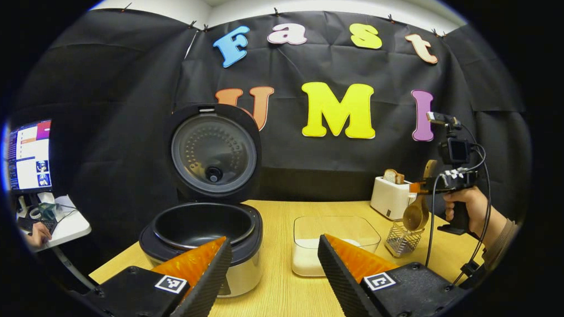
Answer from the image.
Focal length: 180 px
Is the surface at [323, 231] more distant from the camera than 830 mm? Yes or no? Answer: no
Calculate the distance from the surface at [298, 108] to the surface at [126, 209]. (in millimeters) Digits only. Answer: 1039
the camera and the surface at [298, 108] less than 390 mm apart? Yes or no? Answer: no
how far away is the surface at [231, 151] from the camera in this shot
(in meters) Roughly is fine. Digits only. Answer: 0.36
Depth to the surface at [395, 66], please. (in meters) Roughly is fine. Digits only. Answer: 0.64
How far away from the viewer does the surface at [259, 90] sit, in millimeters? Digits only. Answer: 841
